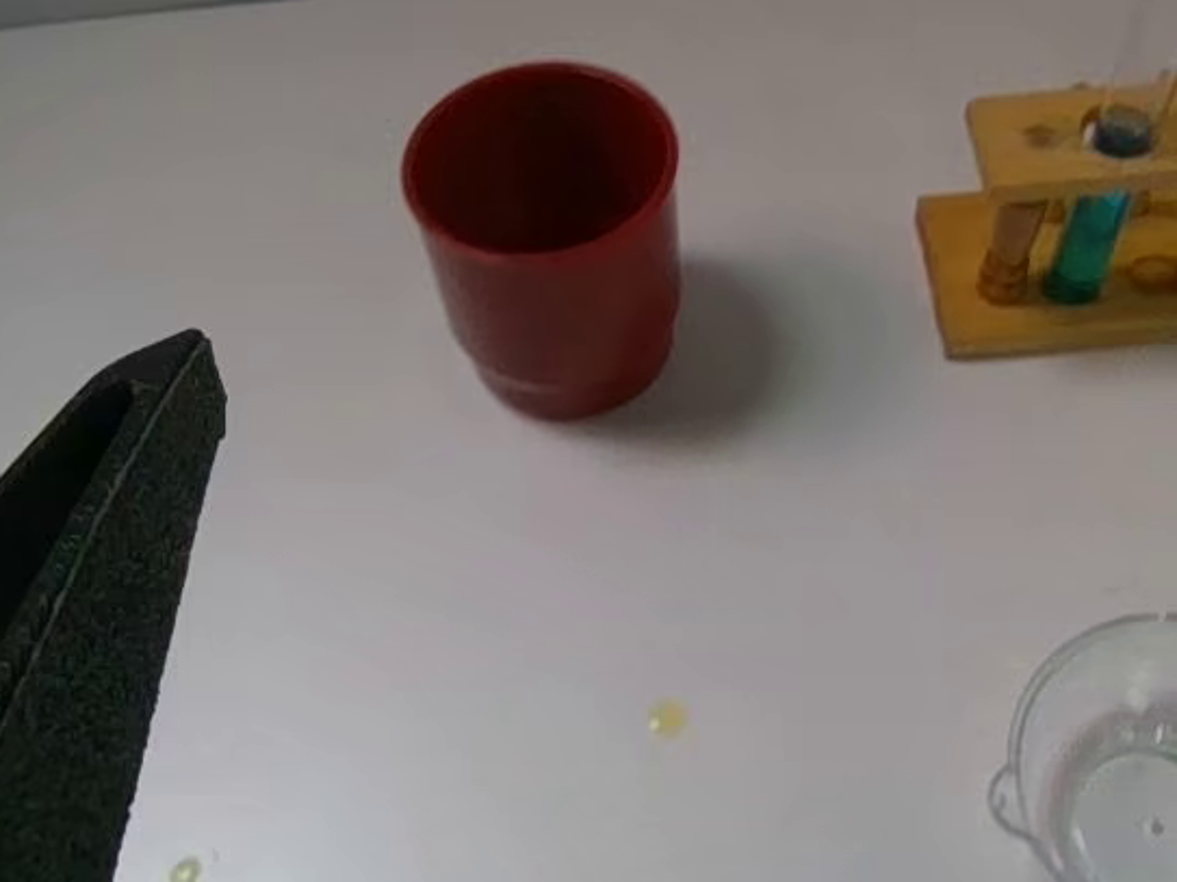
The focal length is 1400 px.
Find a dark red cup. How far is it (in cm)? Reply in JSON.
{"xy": [542, 152], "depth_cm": 45.7}
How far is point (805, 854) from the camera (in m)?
0.38
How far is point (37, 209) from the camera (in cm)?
53.0
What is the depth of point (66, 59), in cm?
57.3
